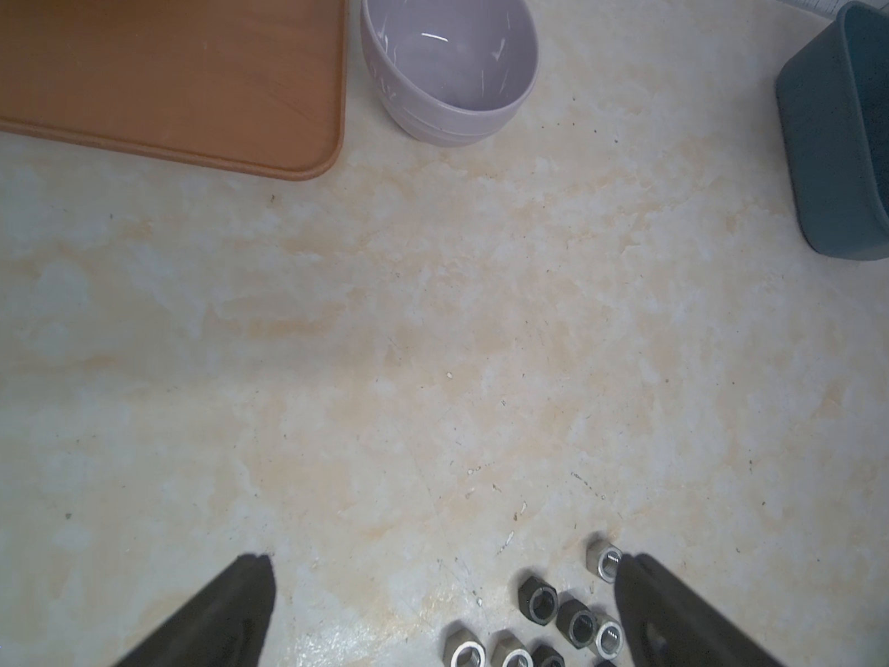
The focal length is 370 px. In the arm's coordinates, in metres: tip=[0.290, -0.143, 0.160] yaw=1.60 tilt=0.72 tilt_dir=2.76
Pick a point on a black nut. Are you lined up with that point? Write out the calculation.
Black nut: at (537, 596)
Where the gripper would land if lowered straight down: (356, 483)
Offset right in the picture ≈ 0.125 m
Offset up in the picture ≈ -0.076 m
Picture right, in the arm's axes = (cos(yaw), sin(yaw)) = (cos(1.60), sin(1.60)) = (-0.029, 1.000)
Picture up, in the arm's axes = (-sin(yaw), cos(yaw)) = (-1.000, -0.029)
Move = offset right × picture right + offset up × picture up = 0.125 × (-0.029, 1.000) + (-0.076) × (-1.000, -0.029) = (0.072, 0.127) m
New position = tip + move = (0.290, -0.143) + (0.072, 0.127) = (0.362, -0.016) m
Length of the move = √(0.072² + 0.127²) = 0.146 m
Lined up (within 0.02 m)? 0.146 ≥ 0.02, so no
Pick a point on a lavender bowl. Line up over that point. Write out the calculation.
Lavender bowl: at (452, 54)
Where the gripper would land if lowered straight down: (356, 483)
Offset right in the picture ≈ 0.055 m
Offset up in the picture ≈ 0.276 m
Picture right, in the arm's axes = (cos(yaw), sin(yaw)) = (cos(1.60), sin(1.60)) = (-0.029, 1.000)
Picture up, in the arm's axes = (-sin(yaw), cos(yaw)) = (-1.000, -0.029)
Move = offset right × picture right + offset up × picture up = 0.055 × (-0.029, 1.000) + 0.276 × (-1.000, -0.029) = (-0.278, 0.047) m
New position = tip + move = (0.290, -0.143) + (-0.278, 0.047) = (0.012, -0.096) m
Length of the move = √((-0.278)² + 0.047²) = 0.282 m
Lined up before the move (within 0.02 m)? 0.282 ≥ 0.02, so no
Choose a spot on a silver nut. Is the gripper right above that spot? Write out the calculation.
Silver nut: at (459, 642)
Where the gripper would land if lowered straight down: (356, 483)
Offset right in the picture ≈ 0.065 m
Offset up in the picture ≈ -0.092 m
Picture right, in the arm's axes = (cos(yaw), sin(yaw)) = (cos(1.60), sin(1.60)) = (-0.029, 1.000)
Picture up, in the arm's axes = (-sin(yaw), cos(yaw)) = (-1.000, -0.029)
Move = offset right × picture right + offset up × picture up = 0.065 × (-0.029, 1.000) + (-0.092) × (-1.000, -0.029) = (0.090, 0.068) m
New position = tip + move = (0.290, -0.143) + (0.090, 0.068) = (0.380, -0.075) m
Length of the move = √(0.090² + 0.068²) = 0.113 m
Lined up (within 0.02 m)? 0.113 ≥ 0.02, so no
